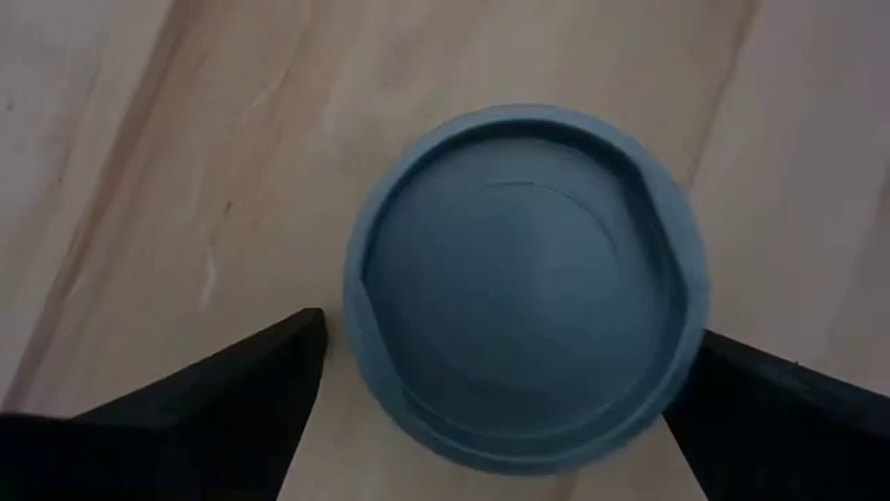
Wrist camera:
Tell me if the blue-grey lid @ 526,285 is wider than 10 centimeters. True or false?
False.
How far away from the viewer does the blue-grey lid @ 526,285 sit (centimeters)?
9.1
